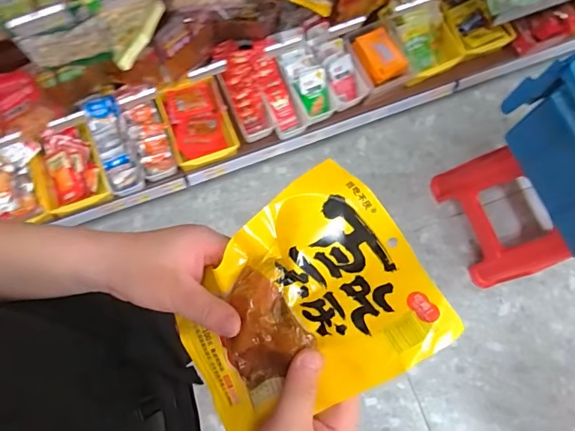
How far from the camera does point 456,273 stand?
1.532m

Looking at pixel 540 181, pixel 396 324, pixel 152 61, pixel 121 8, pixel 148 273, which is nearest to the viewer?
pixel 396 324

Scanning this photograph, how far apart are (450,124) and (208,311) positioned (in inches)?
58.69

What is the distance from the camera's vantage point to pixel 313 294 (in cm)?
33.9

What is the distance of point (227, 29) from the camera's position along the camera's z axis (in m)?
1.237

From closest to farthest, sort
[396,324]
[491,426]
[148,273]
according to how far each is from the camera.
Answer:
[396,324] → [148,273] → [491,426]

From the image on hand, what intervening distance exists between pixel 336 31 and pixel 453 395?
115.7 cm

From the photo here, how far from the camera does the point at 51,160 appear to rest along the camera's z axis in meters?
1.232

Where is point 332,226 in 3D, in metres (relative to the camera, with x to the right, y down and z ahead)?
(0.034, 0.009, 0.340)

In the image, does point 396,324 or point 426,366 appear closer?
point 396,324

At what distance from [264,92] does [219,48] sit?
0.175 meters

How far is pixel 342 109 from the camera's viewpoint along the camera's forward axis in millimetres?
1372

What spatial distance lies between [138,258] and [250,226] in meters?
0.093

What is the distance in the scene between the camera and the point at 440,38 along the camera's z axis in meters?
1.429

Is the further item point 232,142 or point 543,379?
point 543,379

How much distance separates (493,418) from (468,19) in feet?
4.151

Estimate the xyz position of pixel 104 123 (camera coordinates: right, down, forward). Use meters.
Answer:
(-0.507, -0.255, 1.215)

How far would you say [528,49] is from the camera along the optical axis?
1478mm

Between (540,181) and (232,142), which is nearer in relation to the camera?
(540,181)

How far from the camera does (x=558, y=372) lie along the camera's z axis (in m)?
1.492

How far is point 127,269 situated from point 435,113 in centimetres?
148.5

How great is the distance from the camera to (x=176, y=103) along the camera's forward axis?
1280mm

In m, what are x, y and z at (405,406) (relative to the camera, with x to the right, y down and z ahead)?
(0.372, 0.608, 1.413)
